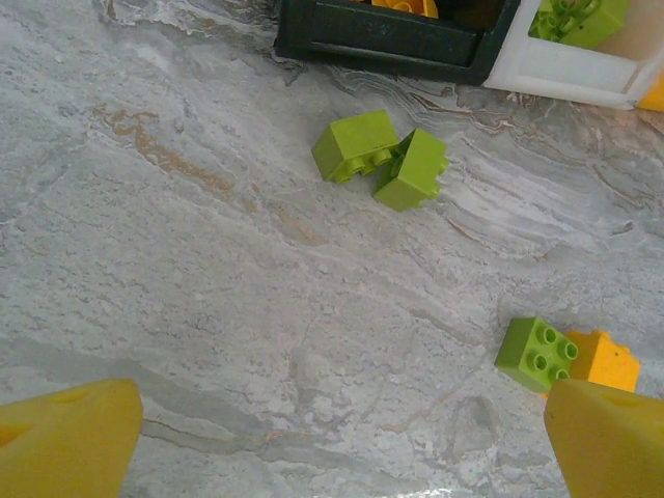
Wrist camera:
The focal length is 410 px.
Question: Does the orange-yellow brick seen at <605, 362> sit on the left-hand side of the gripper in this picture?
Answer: nope

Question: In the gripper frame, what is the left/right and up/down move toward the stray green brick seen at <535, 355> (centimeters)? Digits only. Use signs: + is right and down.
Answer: 10.2, 7.0

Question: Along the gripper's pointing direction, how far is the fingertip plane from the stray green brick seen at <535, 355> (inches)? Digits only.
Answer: 4.0

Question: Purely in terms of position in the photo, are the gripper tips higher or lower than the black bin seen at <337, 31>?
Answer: lower

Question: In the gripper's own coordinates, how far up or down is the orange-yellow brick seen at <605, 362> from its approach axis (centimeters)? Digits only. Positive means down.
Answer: 7.6

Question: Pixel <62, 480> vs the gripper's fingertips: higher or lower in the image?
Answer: lower

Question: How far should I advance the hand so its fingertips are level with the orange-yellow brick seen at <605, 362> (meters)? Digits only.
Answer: 0.101

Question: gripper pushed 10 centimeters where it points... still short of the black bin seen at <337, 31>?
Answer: yep

